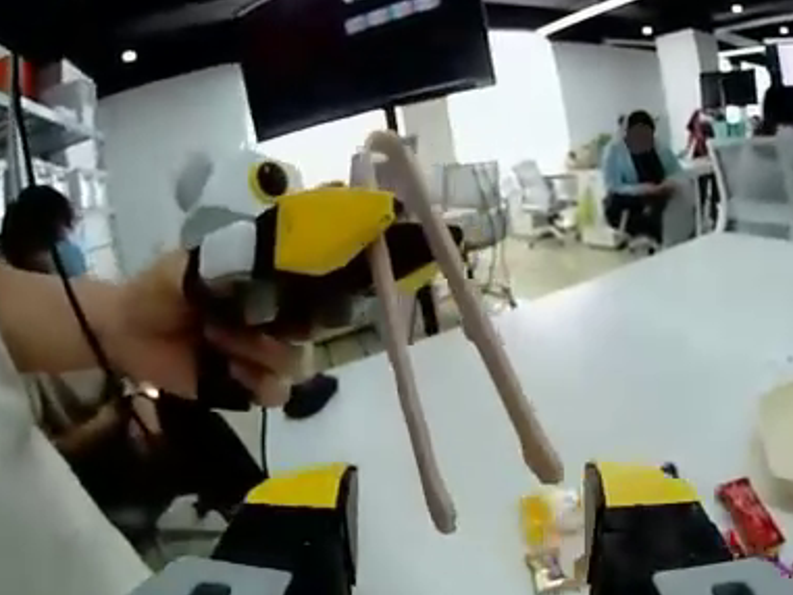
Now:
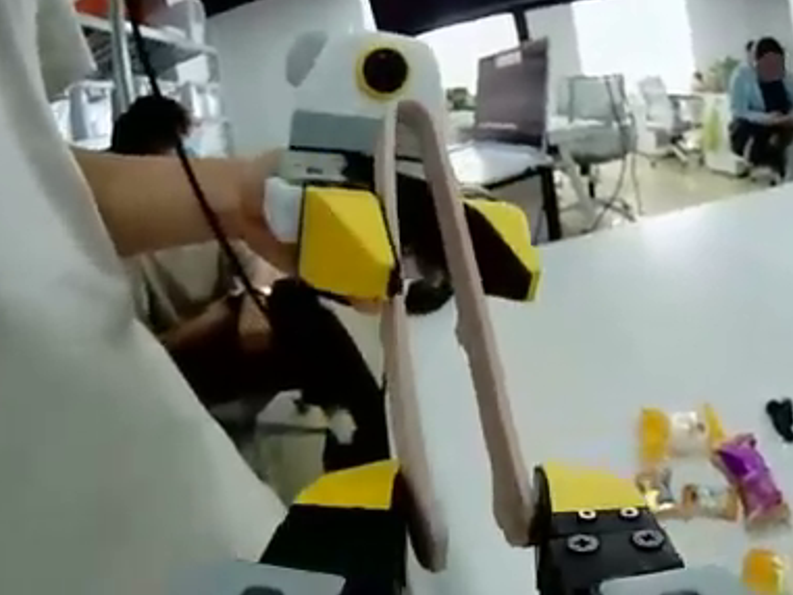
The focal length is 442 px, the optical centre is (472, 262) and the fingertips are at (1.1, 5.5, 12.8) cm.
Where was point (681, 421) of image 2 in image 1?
[564, 500]
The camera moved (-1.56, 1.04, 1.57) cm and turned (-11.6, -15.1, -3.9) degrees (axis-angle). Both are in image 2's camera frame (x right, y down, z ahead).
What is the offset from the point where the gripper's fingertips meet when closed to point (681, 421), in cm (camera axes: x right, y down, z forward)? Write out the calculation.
Same point in image 1: (564, 500)
Lens distortion: too large to triangulate
Depth ≈ 30.0 cm
Right of the camera ≈ 16.3 cm
Down from the camera ≈ 12.4 cm
Offset = (right, down, depth) − fingertips = (16.3, 12.4, 30.0) − (1.1, 5.5, 12.8) = (15.2, 6.9, 17.2) cm
Between the fingers? no
